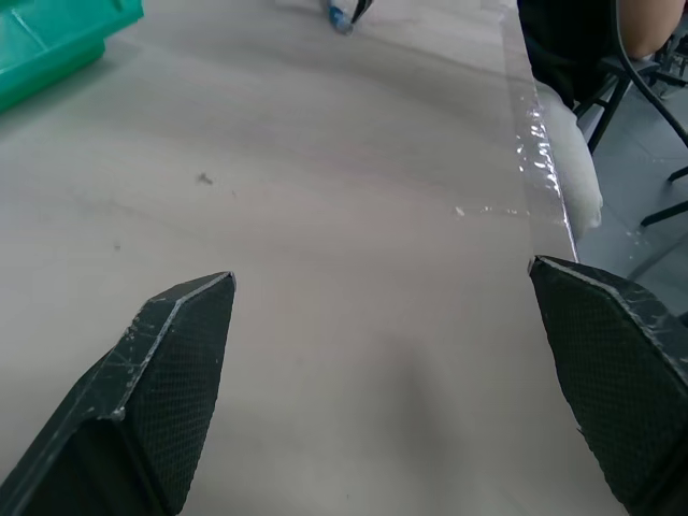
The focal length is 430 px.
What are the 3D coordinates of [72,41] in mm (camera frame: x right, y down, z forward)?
(-144, -116, 223)

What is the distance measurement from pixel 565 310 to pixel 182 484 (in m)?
0.077

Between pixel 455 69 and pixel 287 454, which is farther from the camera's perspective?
pixel 455 69

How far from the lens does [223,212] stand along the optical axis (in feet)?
0.566

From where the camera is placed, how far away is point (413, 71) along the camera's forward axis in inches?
11.37

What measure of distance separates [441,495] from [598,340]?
0.207 feet

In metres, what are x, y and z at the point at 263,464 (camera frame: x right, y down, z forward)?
(-0.020, 0.052, 0.106)

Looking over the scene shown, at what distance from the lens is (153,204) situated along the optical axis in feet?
0.557

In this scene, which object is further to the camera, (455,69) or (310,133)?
(455,69)

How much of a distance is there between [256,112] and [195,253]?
10.4 cm

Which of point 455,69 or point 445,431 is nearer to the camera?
point 445,431

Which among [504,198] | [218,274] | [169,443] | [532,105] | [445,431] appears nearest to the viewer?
[169,443]

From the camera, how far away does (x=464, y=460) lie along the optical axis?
115 mm

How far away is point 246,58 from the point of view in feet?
0.868

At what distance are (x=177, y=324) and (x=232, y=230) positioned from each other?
0.330 feet

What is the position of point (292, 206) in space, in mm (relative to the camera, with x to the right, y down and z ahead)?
(-22, -22, 181)

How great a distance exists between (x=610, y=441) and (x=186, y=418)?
0.070 metres

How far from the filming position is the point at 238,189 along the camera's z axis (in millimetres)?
184

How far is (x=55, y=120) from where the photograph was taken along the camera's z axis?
197mm

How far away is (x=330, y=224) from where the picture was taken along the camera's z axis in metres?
0.177

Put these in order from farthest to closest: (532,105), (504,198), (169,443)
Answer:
(532,105) → (504,198) → (169,443)

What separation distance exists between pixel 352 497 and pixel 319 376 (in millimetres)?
34

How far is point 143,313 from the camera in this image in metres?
0.071
